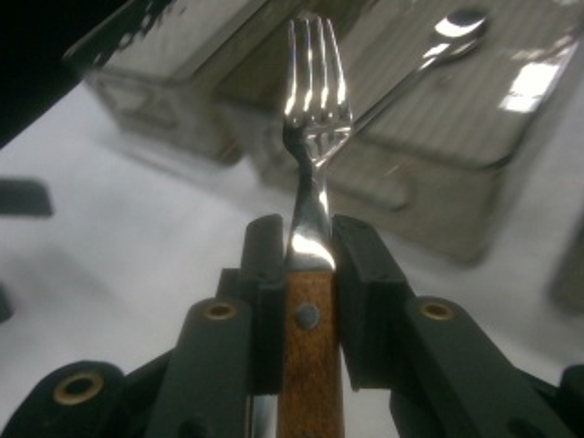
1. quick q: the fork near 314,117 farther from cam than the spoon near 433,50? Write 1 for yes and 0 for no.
0
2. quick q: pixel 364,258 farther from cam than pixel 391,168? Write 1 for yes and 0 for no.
0
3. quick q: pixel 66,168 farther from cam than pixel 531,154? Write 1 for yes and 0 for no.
1
